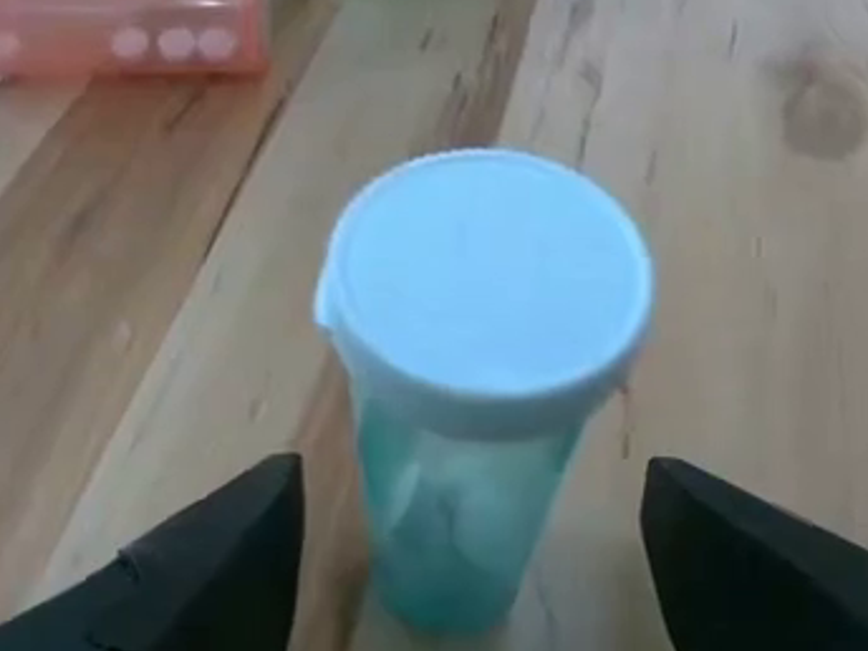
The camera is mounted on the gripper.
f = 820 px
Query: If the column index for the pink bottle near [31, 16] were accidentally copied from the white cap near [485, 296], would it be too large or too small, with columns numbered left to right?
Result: too large
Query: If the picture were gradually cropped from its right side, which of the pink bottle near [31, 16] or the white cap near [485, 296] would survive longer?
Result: the pink bottle
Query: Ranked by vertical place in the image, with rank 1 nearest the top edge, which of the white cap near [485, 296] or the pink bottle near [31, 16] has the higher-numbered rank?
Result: the white cap
